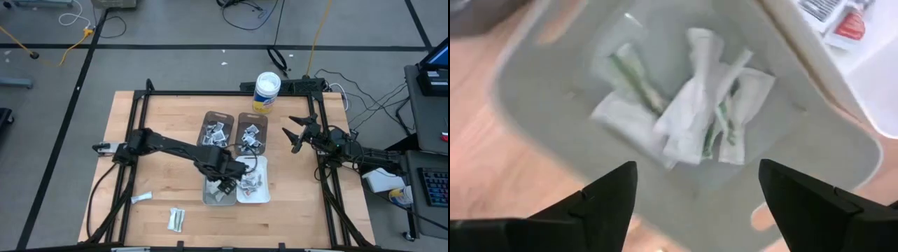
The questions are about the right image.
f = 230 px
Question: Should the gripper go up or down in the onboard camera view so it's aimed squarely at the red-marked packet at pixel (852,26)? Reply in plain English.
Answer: Up.

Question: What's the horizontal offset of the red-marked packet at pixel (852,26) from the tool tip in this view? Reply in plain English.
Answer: 4.7 inches right, roughly.

